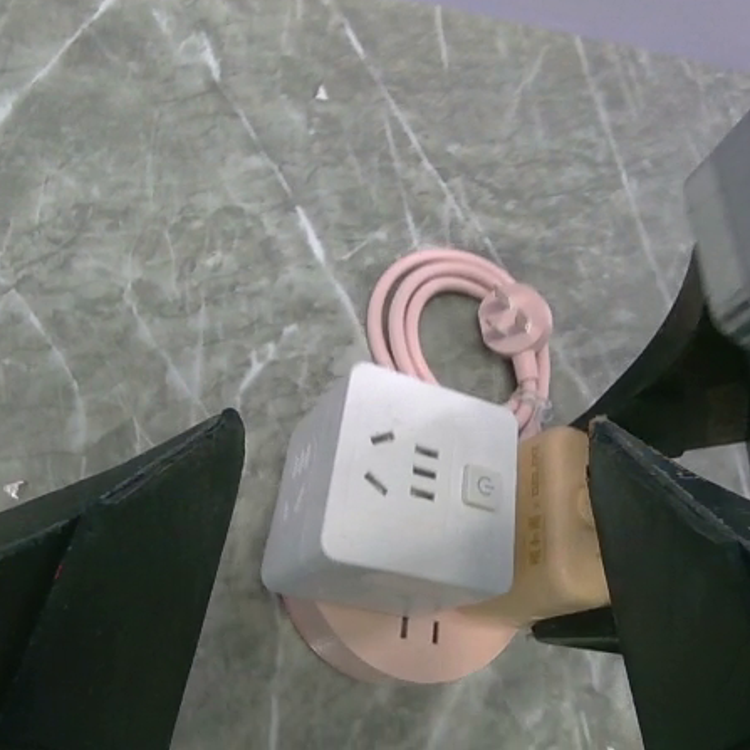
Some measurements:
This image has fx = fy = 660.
Query: If something moved straight from the lens to each object at the same pace, which trip, to the white cube @ 400,485 or the plug, would be slower?
Result: the plug
Query: A graduated filter darkens the photo progressively toward its bottom edge. Which of the plug or the white cube @ 400,485 gets darkened more?
Result: the white cube
Query: If a grayscale depth render shows close things white and distant things black, which would be blacker, the white cube @ 400,485 or the plug?
Result: the plug
Query: Turning the photo upside down by flipping it top to bottom, on which side would the plug appear, right or left?
Result: right
Query: To bring the plug within the gripper's grasp, should the gripper travel toward the camera image's left side?
Result: no
Query: If each object's y is its pixel distance from the top edge of the image, which is farther from zero, the white cube @ 400,485 or the plug?
Result: the white cube
